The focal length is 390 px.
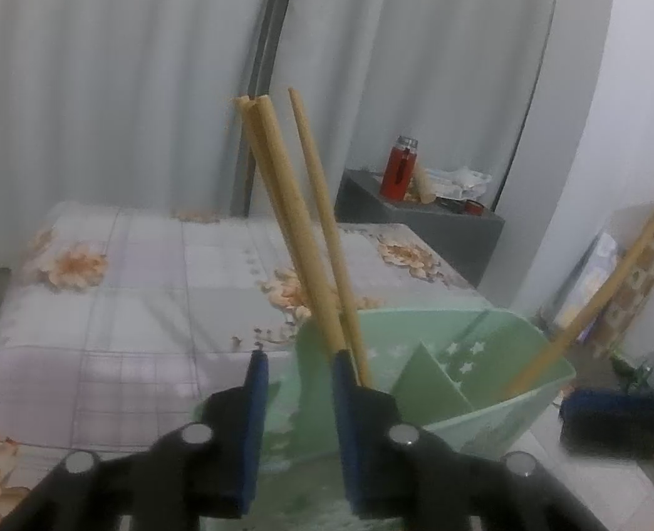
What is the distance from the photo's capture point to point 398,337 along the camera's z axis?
191 millimetres

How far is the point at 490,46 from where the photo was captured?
1.202 meters

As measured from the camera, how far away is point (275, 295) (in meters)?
0.421

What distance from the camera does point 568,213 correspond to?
1.270 meters

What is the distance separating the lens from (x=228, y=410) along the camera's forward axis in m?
0.089

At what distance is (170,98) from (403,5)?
794 millimetres

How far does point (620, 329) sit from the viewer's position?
129.9cm

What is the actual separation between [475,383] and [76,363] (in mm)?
295

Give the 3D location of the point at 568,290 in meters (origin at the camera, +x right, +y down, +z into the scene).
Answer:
(1.084, 0.110, 1.480)

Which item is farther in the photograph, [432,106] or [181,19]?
[432,106]

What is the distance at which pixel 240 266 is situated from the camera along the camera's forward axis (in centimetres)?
45.6

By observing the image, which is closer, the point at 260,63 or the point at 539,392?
the point at 539,392

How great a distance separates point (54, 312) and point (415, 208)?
972mm

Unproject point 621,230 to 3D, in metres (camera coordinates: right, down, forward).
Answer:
(1.397, -0.168, 1.427)

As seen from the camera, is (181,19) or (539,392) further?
(181,19)

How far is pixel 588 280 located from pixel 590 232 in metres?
0.209

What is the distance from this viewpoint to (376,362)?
19.5 cm

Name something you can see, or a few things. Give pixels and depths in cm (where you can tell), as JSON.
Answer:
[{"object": "red bottle", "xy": [399, 171], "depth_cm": 108.6}, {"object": "grey cabinet", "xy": [425, 227]}]
